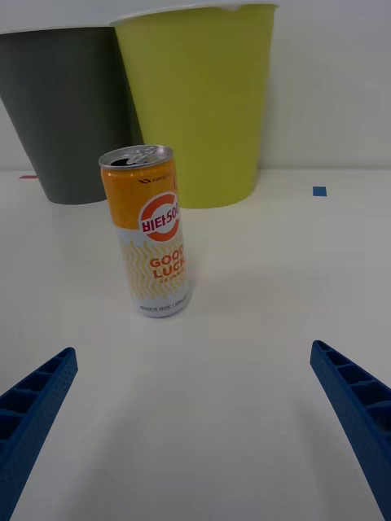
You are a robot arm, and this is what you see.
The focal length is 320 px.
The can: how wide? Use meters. 0.046 meters
